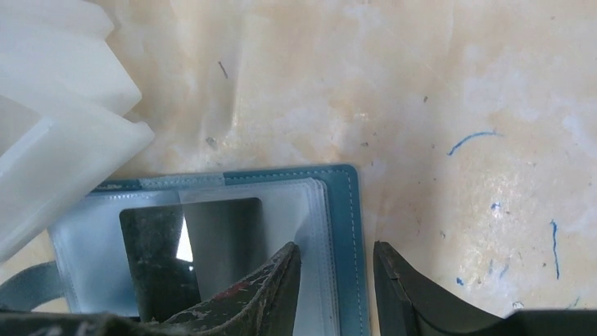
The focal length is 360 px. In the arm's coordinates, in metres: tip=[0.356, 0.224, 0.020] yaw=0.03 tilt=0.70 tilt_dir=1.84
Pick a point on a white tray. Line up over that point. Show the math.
White tray: pixel (57, 155)
Spot straight below the gripper: (340, 245)
Gap right in the picture ~ -0.096 m
Gap up in the picture ~ 0.039 m
Picture right, in the arm's axes = (cos(yaw), sin(yaw)) = (cos(0.03), sin(0.03)) = (1.000, 0.030)
Picture up, in the arm's axes = (-sin(yaw), cos(yaw)) = (-0.030, 1.000)
Move = gap right * picture right + gap up * picture up = -0.096 * (1.000, 0.030) + 0.039 * (-0.030, 1.000) = (-0.097, 0.036) m
Target = tip + move = (0.356, 0.224) + (-0.097, 0.036) = (0.259, 0.260) m
Length of the move = sqrt((-0.097)**2 + 0.036**2) = 0.103 m
Already lined up (within 0.02 m)? 0.103 >= 0.02, so no
